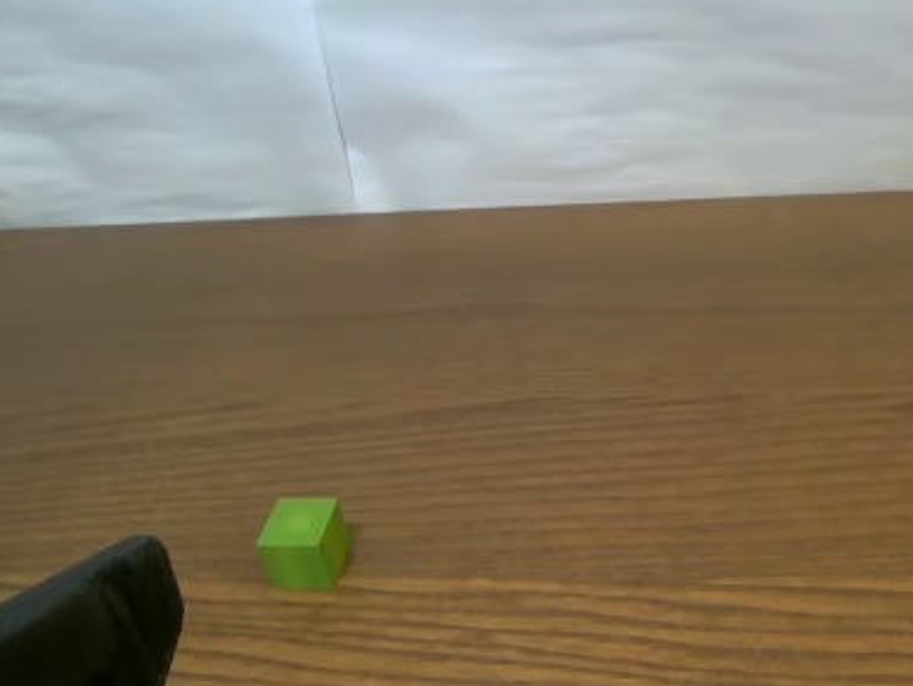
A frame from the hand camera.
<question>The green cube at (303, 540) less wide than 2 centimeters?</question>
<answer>Nope.</answer>
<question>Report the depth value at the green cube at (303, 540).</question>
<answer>Depth: 30.8 centimeters.</answer>
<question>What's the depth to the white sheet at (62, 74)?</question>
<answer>61.2 centimeters, roughly.</answer>
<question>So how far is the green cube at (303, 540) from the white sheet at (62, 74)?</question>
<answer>Roughly 51.5 centimeters.</answer>
